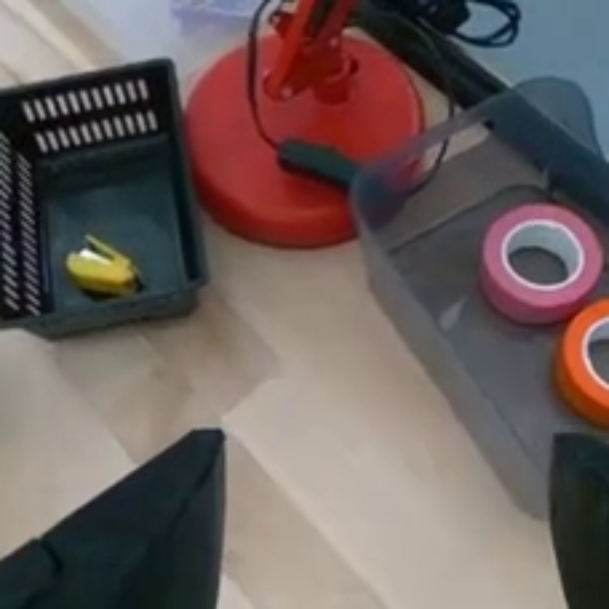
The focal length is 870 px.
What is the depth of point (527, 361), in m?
0.468
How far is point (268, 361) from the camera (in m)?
0.479
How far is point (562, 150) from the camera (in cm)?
47.4
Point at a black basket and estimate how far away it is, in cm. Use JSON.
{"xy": [89, 174], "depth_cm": 53.9}
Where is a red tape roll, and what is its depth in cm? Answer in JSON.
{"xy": [535, 228], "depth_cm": 47.2}
